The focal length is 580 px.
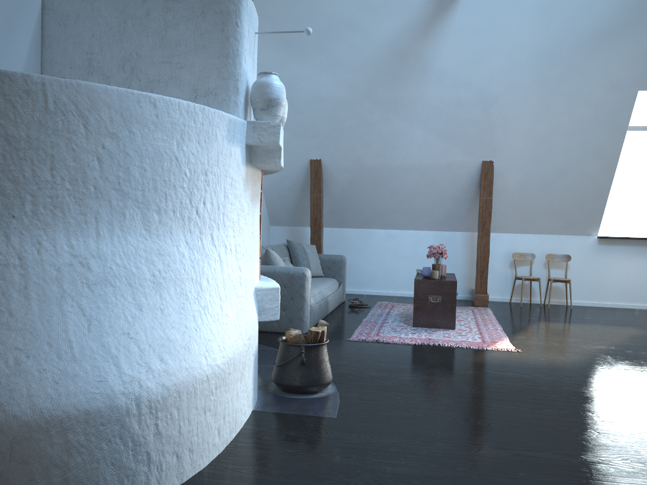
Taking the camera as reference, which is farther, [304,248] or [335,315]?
[304,248]

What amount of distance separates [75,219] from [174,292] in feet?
1.64

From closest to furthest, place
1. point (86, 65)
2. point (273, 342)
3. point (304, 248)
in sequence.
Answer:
point (86, 65) → point (273, 342) → point (304, 248)

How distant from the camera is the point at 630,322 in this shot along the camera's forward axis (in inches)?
261

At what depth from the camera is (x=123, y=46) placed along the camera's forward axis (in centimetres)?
326

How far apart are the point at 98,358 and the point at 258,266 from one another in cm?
166

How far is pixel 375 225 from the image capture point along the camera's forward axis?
8355 mm

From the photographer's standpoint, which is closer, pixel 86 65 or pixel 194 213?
pixel 194 213

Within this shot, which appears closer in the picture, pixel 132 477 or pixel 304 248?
pixel 132 477

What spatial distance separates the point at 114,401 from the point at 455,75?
5.66 m

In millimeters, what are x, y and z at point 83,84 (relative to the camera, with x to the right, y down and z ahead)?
(-956, -631, 2329)

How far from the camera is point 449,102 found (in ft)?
22.5

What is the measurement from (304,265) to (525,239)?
316cm

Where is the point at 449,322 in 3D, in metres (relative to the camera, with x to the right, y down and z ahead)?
(1.27, 0.80, 5.85)

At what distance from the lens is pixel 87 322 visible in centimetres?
216

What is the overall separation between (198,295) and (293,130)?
5.14 metres

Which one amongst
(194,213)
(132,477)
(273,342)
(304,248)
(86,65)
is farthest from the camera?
(304,248)

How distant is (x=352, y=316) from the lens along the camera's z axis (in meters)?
6.48

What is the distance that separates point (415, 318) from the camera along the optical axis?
5.92m

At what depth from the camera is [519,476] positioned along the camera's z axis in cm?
247

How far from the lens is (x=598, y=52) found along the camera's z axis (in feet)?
20.3

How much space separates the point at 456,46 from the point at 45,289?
17.9ft

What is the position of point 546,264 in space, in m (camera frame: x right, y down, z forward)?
(3.06, 0.30, 7.98)
